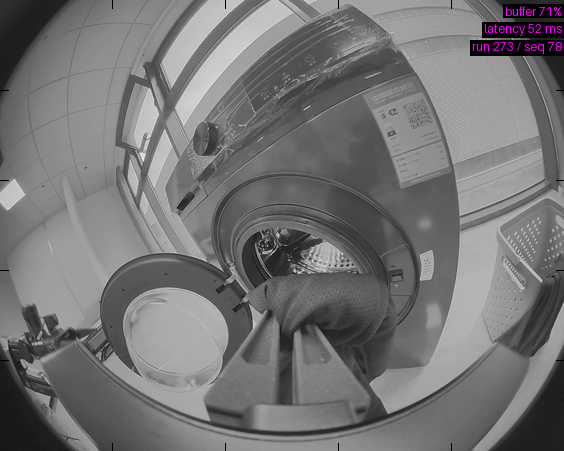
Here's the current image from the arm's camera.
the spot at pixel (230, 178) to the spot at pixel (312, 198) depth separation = 4 cm.
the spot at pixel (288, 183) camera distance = 21 cm.
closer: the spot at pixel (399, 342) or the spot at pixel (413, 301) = The spot at pixel (413, 301).
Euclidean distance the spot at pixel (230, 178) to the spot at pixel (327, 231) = 18 cm.
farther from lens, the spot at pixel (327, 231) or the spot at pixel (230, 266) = The spot at pixel (230, 266).
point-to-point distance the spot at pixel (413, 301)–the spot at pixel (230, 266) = 43 cm.
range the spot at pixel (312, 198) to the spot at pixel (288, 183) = 4 cm.
